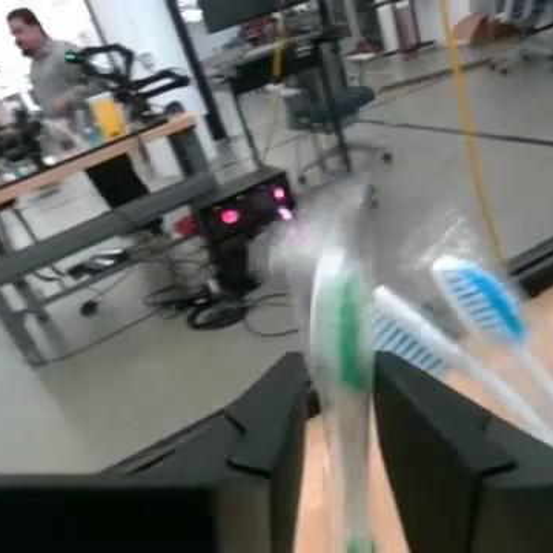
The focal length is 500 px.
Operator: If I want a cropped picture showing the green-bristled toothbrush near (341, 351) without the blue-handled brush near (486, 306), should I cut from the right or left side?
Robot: right
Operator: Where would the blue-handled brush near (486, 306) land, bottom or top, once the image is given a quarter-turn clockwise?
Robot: bottom
